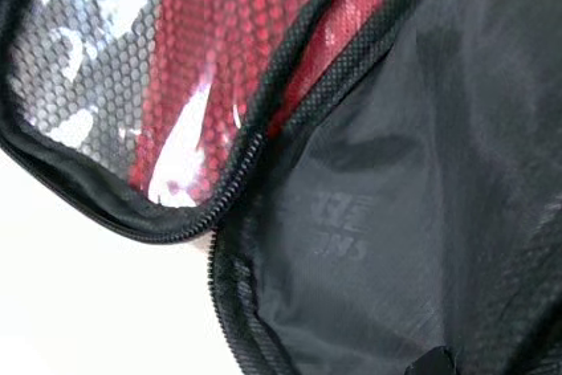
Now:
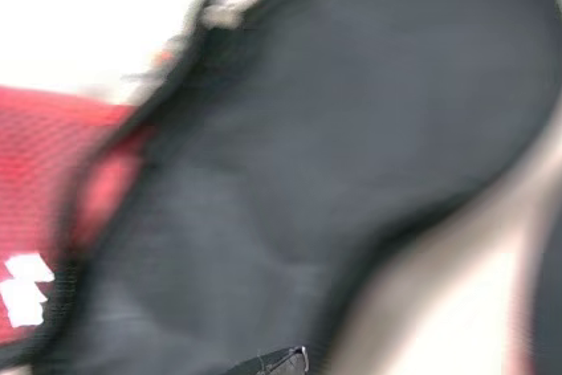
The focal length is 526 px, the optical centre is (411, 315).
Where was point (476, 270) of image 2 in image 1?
out of view
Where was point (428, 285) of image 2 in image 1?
out of view
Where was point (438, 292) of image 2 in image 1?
out of view
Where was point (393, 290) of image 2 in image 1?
out of view
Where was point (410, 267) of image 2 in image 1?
out of view
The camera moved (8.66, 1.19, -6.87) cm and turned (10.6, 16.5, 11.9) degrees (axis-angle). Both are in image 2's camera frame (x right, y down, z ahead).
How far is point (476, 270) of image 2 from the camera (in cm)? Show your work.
Match in image 1: out of view, so can't triangulate
Depth by eye ≈ 21.7 cm
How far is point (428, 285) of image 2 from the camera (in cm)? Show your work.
Match in image 1: out of view, so can't triangulate
Depth by eye ≈ 21.5 cm
